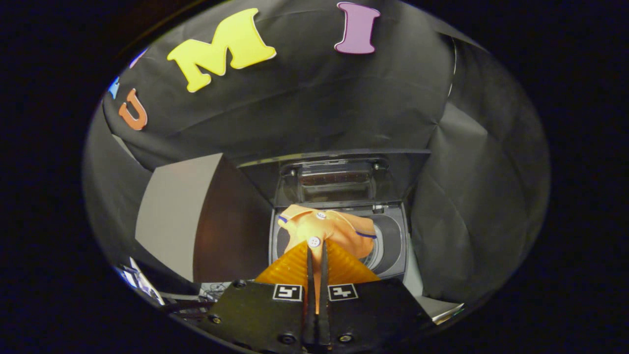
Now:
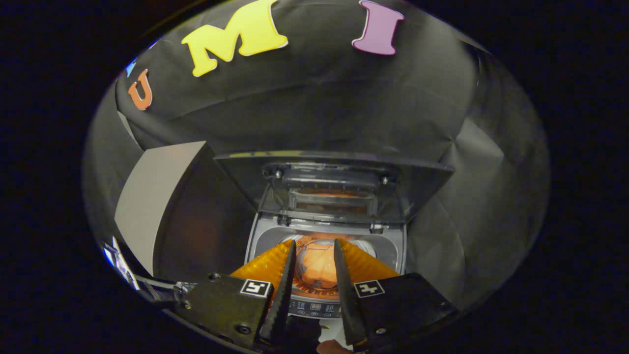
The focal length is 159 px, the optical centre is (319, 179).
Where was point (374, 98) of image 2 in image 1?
[360, 94]
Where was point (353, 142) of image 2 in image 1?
[346, 136]
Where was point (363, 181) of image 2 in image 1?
[359, 169]
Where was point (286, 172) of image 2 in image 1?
[299, 170]
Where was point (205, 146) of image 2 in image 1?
[222, 158]
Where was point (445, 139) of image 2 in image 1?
[430, 123]
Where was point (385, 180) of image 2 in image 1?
[376, 166]
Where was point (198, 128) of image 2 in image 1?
[199, 140]
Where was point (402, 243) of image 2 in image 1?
[402, 220]
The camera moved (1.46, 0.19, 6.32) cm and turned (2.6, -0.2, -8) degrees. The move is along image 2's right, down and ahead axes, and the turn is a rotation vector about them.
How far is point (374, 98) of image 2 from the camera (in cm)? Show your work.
In image 1: (360, 94)
Lens distortion: too large to triangulate
Estimated depth ≈ 45.6 cm
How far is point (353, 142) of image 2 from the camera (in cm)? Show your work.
In image 1: (346, 136)
Lens distortion: too large to triangulate
Estimated depth ≈ 66.4 cm
